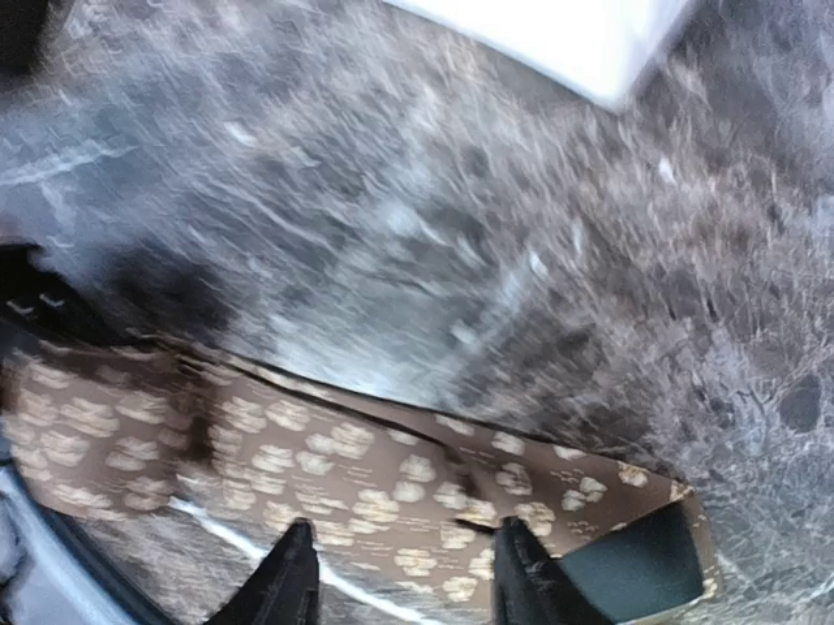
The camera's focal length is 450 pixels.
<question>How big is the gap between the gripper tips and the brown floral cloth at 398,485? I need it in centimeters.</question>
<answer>3.8 centimeters.</answer>
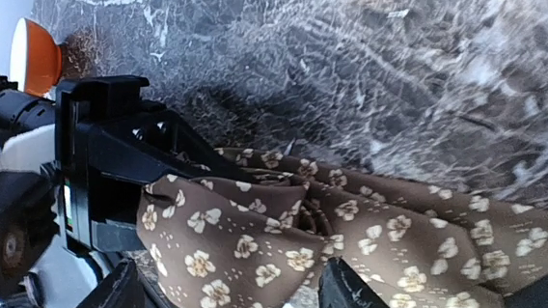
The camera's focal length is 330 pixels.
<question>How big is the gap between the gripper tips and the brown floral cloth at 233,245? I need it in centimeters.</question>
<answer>1.4 centimeters.</answer>
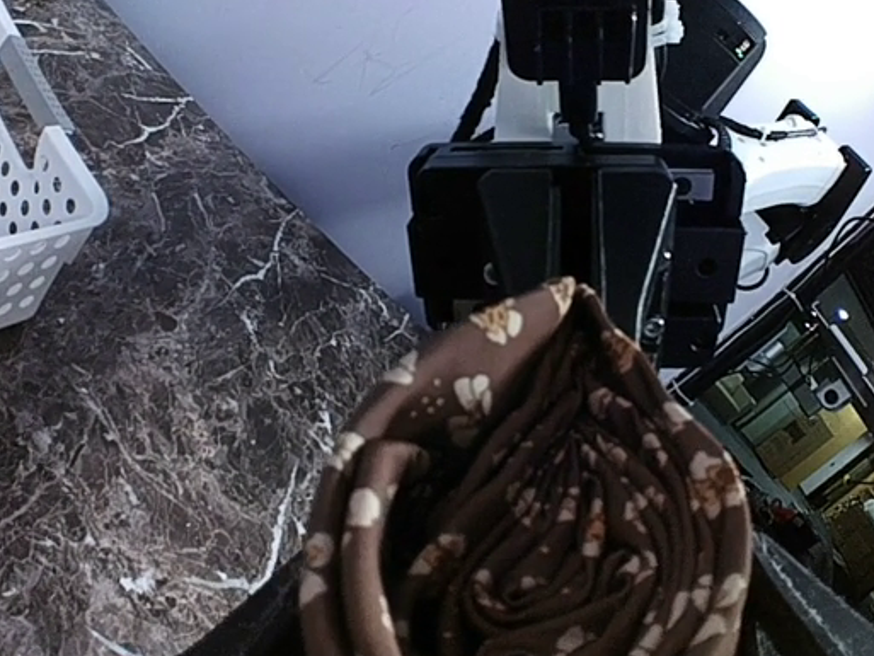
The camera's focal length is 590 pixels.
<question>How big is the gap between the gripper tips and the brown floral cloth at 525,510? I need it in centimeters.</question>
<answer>2.4 centimeters.</answer>
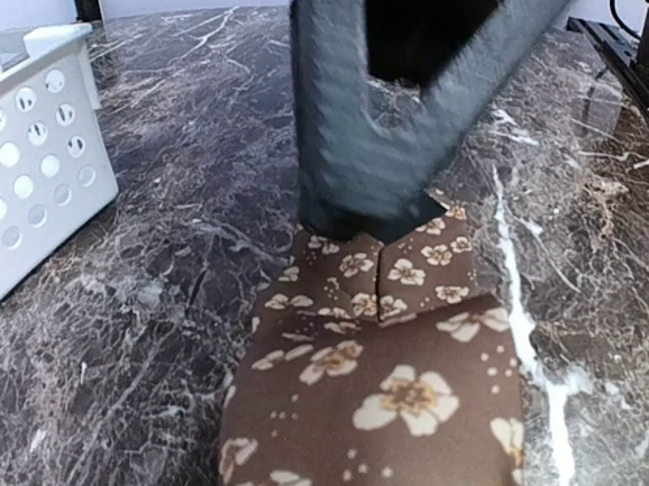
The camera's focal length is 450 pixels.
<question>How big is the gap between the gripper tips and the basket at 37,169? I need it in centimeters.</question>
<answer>16.4 centimeters.</answer>
